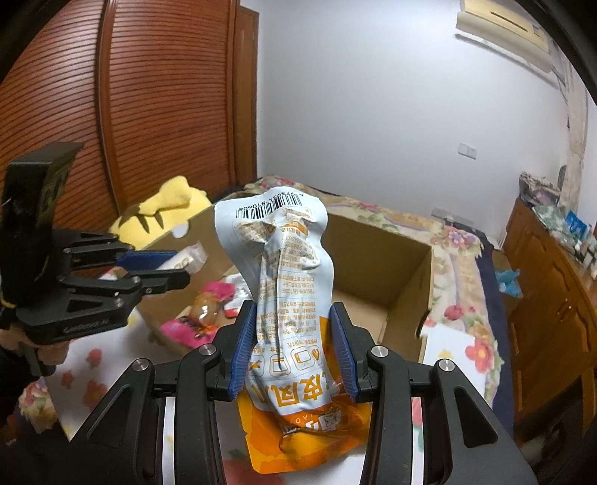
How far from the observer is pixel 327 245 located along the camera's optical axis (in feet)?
1.071

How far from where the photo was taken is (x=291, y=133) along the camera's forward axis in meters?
1.995

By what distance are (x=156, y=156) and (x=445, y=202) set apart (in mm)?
2079

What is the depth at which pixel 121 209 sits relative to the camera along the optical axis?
72.5 cm

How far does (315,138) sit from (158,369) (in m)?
2.142

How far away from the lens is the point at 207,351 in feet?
0.240

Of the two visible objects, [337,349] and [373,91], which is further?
[373,91]

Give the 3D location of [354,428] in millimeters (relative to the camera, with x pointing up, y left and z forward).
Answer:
(-81, -28, 76)

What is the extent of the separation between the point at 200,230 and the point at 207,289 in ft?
0.284

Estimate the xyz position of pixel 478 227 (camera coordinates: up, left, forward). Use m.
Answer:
(0.173, -1.672, 1.563)

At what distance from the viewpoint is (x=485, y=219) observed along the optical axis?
149.0 cm

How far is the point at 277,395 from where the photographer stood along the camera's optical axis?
7.9 centimetres

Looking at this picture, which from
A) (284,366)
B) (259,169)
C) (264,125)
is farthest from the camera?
(259,169)

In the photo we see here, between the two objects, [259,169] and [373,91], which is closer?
[373,91]

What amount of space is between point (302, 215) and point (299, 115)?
211.0cm

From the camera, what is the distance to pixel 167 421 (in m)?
0.176

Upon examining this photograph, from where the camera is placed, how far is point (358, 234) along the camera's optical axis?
0.293 meters

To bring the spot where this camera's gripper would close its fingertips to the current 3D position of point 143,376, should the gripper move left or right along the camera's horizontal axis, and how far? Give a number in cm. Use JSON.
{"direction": "left", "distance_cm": 5.1}

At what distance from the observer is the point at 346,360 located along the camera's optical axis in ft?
0.246

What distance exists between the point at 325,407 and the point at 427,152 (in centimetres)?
197.5

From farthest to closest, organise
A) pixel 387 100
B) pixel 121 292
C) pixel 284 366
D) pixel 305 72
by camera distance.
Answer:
pixel 305 72
pixel 387 100
pixel 121 292
pixel 284 366

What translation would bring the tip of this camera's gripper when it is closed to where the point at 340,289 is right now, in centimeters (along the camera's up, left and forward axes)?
(-3.0, -7.5, 22.4)

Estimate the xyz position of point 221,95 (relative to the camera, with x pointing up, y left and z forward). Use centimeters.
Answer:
(78.9, 37.1, 96.7)

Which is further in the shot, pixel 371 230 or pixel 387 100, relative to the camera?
pixel 387 100

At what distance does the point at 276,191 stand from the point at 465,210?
2.103 m

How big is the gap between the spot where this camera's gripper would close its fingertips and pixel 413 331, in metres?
0.128

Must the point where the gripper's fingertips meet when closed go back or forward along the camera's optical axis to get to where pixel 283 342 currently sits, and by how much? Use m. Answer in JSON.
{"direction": "back", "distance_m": 0.040}
